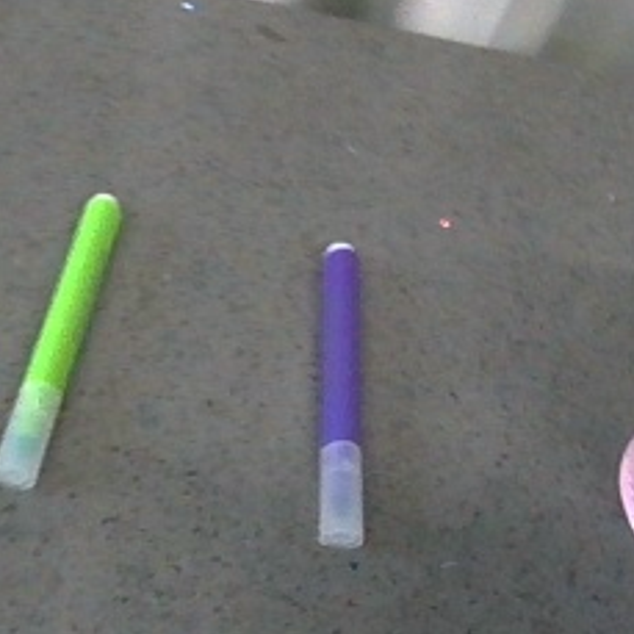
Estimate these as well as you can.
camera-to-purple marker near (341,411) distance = 42 centimetres
